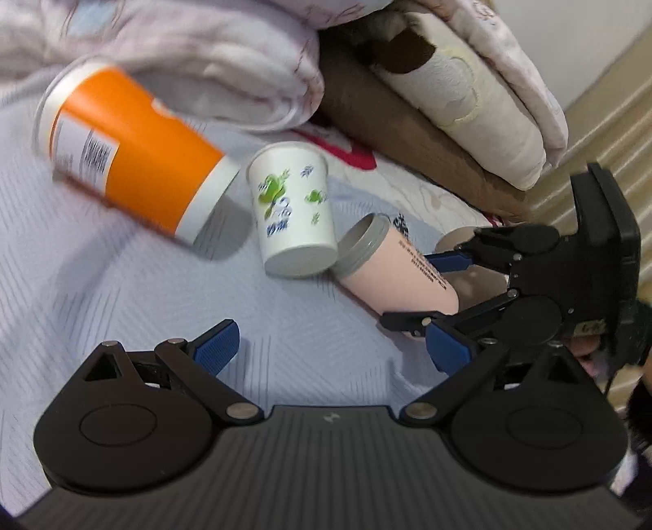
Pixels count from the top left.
1. Depth reading at the surface at <227, 403>?
(A) 12.1 centimetres
(B) 6.3 centimetres
B
2. what is distance between the pale blue quilted sheet at <122, 285> and the pink cup at <399, 273>
(A) 40.5 centimetres
(B) 18.8 centimetres
B
3. Report the depth value at the pink cup at <399, 273>.
(A) 5.8 centimetres
(B) 9.1 centimetres
(C) 22.0 centimetres
(D) 14.1 centimetres
C
4. What's the front-to-back distance from the surface at <220, 257> to the surface at <342, 318>, relative to the camera?
(A) 1.9 centimetres
(B) 3.5 centimetres
B
5. between the pale blue quilted sheet at <122, 285> and the surface at <406, 269> which is further from camera
(A) the surface at <406, 269>
(B) the pale blue quilted sheet at <122, 285>
A
6. Need depth of the surface at <150, 375> from the camera.
(A) 8.3 centimetres
(B) 3.3 centimetres
(C) 5.3 centimetres
A
7. From this vantage point, how far off is the surface at <91, 278>?
(A) 7.8 centimetres
(B) 4.4 centimetres
(C) 13.6 centimetres
C
